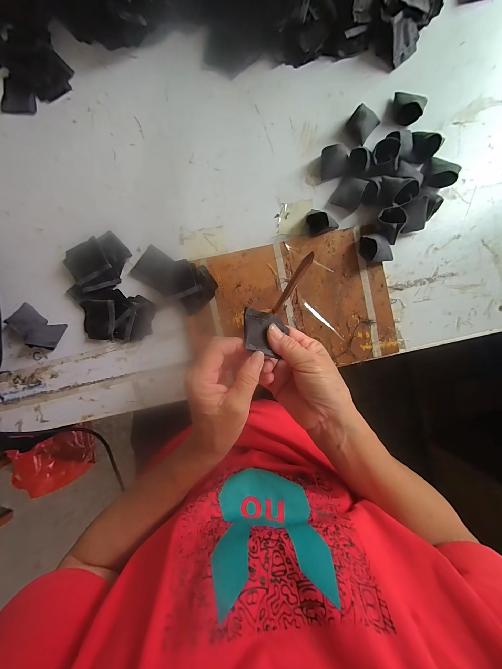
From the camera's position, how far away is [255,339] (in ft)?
0.807

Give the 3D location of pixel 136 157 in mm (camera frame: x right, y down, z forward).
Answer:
(-161, -247, 359)

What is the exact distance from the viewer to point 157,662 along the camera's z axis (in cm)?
14.9

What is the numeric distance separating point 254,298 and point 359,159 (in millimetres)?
224

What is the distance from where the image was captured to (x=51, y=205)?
359 mm

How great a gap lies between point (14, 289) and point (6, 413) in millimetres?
178

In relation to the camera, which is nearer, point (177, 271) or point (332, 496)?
point (332, 496)

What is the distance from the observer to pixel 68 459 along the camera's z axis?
42.29 inches

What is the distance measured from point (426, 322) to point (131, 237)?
16.83 inches

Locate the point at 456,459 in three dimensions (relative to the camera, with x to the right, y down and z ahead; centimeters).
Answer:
(63.3, 38.6, 81.7)

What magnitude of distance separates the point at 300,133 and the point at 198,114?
143mm

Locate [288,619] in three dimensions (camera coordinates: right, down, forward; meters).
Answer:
(0.025, 0.188, 0.171)

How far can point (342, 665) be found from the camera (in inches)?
5.84

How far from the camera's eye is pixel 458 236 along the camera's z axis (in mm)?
363

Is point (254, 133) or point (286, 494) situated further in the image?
point (254, 133)

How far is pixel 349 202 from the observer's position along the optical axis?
344mm

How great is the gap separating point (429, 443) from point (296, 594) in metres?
0.959

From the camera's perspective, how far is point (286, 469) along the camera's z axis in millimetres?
283

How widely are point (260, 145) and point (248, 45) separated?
0.126 meters

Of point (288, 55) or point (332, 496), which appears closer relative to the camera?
point (332, 496)

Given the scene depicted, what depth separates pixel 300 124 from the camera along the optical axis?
0.360 metres
